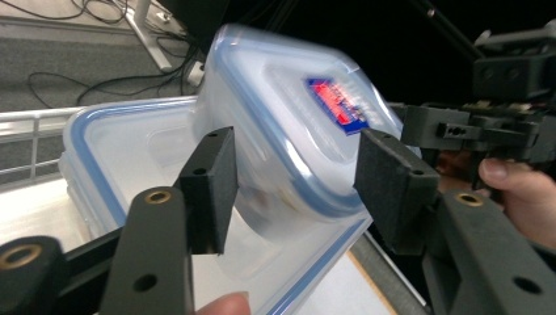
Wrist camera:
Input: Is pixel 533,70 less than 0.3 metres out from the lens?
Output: Yes.
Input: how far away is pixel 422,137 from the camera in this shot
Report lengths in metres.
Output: Approx. 0.167 metres.
